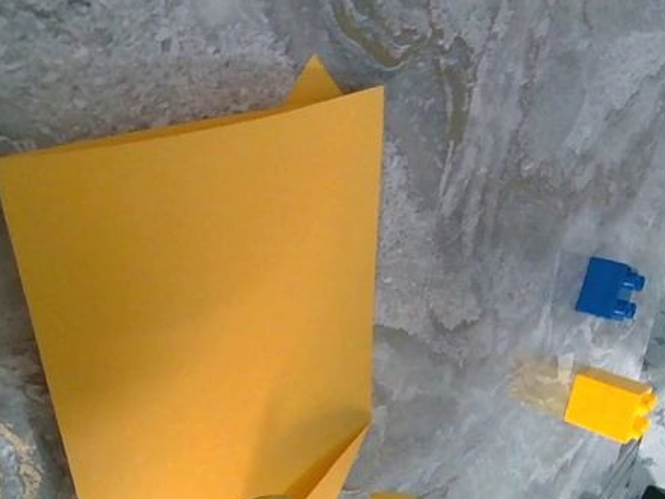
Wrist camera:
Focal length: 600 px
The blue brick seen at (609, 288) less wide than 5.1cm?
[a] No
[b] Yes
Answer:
[b]
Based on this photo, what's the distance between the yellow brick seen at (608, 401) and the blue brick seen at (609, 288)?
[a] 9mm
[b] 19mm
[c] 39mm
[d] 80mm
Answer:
[d]
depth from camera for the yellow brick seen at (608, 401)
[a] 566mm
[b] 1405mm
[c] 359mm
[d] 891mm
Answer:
[c]
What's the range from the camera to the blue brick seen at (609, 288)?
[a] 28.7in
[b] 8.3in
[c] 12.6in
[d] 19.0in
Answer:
[c]
